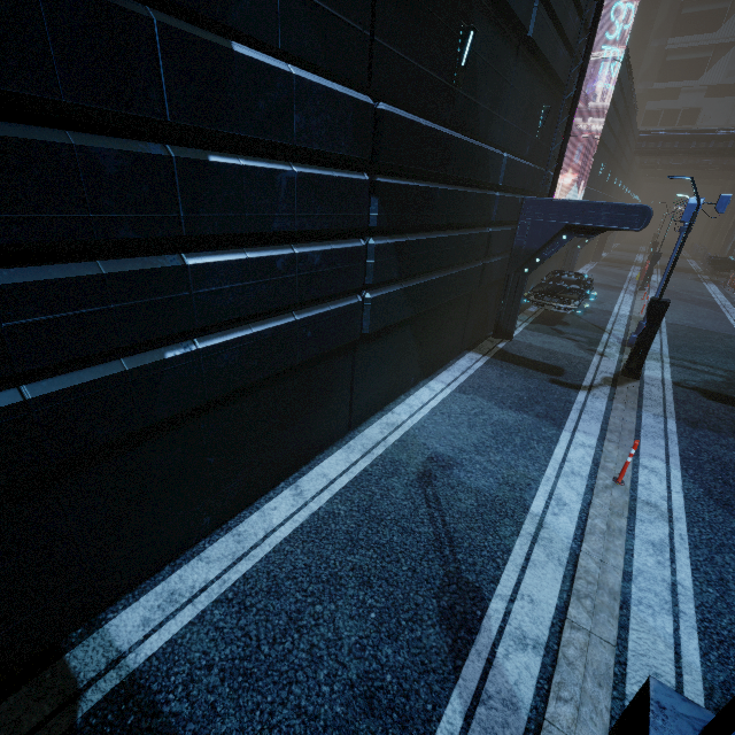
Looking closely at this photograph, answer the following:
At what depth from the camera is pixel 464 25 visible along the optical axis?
22.2 ft

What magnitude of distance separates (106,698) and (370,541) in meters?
3.31

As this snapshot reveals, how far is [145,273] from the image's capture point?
135 inches

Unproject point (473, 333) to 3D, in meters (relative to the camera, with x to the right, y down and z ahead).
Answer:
(3.74, -1.19, 12.95)

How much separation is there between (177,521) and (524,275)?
1260 cm

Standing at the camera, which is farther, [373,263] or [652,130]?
[652,130]

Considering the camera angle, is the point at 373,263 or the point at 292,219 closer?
the point at 292,219

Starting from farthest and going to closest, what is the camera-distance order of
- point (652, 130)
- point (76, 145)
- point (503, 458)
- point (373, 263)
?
point (652, 130)
point (503, 458)
point (373, 263)
point (76, 145)

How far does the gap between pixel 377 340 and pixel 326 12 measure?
4.97 metres

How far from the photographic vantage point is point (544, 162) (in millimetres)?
13703

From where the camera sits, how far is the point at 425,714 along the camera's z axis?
3.72m

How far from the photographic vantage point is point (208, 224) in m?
3.76

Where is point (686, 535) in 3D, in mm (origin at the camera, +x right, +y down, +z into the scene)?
(5237, 2765, 6039)

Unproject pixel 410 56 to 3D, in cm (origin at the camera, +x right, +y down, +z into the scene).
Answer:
(68, -492, 582)

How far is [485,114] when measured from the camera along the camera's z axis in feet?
28.0

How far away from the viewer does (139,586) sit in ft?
15.4

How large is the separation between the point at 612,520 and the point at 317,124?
750cm

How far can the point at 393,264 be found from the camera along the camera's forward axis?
688 cm

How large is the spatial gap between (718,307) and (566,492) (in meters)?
23.5

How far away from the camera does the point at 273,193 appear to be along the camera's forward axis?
169 inches

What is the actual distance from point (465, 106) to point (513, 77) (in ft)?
9.34

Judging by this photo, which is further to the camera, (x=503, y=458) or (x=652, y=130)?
(x=652, y=130)

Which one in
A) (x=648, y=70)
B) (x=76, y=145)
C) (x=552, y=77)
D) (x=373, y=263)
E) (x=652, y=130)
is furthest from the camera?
(x=648, y=70)
